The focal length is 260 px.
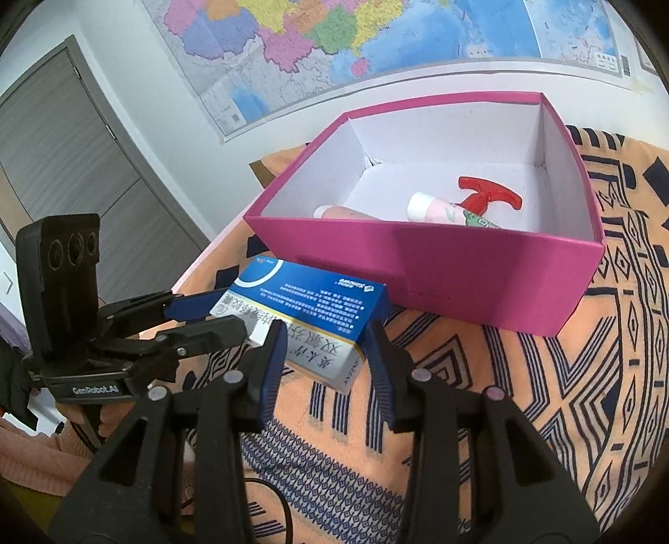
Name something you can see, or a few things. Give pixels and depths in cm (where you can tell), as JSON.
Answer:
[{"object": "grey door", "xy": [63, 147]}, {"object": "pinkish tube", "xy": [343, 214]}, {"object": "white-capped tube", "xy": [435, 209], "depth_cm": 20.3}, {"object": "open pink box", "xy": [460, 276], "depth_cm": 13.9}]

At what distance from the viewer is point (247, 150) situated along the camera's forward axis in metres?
0.62

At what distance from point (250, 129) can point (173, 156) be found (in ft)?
2.01

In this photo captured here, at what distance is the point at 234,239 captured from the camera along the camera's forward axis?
0.45 meters

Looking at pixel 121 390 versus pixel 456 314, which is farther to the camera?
pixel 456 314

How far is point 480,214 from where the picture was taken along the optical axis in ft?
0.72

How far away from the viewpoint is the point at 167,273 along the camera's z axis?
115.6cm

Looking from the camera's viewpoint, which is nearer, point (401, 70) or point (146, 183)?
point (401, 70)

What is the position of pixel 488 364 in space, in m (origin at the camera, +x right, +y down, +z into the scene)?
(0.116, 0.070, 0.146)

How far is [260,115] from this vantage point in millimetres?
491

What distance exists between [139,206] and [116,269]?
1.088ft

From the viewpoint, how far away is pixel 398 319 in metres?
0.21

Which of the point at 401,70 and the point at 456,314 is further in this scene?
the point at 401,70

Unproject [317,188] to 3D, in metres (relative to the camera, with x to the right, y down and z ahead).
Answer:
(-0.010, -0.096, 0.311)

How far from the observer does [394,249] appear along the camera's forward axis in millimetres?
153

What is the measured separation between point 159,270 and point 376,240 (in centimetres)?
131.1

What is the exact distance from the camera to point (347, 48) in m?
0.28

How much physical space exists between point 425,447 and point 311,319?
0.303ft
